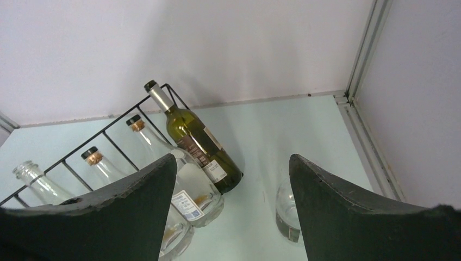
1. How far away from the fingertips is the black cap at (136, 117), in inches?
13.1 in.
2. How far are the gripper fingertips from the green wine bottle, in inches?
14.1 in.
